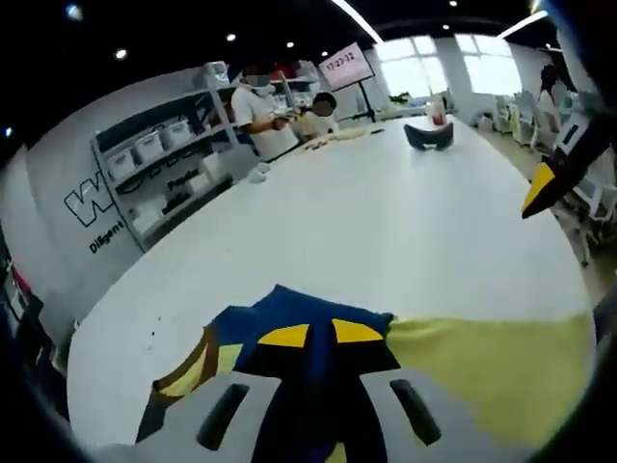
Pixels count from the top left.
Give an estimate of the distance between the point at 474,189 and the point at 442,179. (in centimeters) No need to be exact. 6
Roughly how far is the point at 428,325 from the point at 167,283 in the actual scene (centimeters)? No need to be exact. 36
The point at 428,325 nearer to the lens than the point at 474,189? yes
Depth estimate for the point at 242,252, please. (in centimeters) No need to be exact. 27
